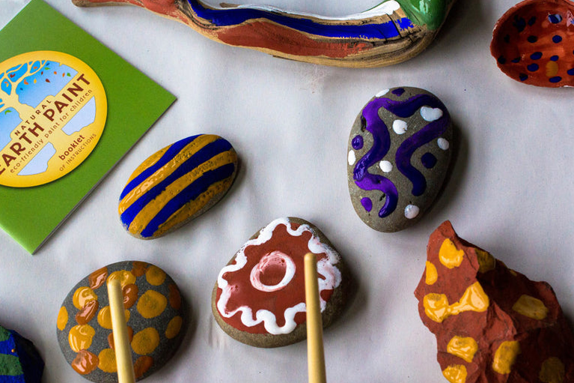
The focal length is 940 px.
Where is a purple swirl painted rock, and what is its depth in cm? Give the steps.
Location: (398, 157)
Endpoints: (380, 231), (414, 88)
Size in the image = sqrt((414 - 380)^2 + (231 - 88)^2) = 147 px
Physical size: about 8.5 cm
Depth = focal length * physical size / size in the image = 940 * 8.5 / 147 = 54.4 cm
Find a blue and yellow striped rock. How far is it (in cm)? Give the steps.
Location: (176, 185)
Endpoints: (123, 224), (232, 146)
Size in the image = sqrt((232 - 123)^2 + (224 - 146)^2) = 134 px
Physical size: about 8.1 cm
Depth = focal length * physical size / size in the image = 940 * 8.1 / 134 = 56.8 cm
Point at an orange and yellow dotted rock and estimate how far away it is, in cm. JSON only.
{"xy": [497, 330], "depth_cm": 49.1}
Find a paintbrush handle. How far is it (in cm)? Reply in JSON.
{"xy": [314, 344], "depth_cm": 43.2}
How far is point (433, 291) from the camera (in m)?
0.515
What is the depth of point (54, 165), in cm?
60.1
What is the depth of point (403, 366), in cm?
53.2
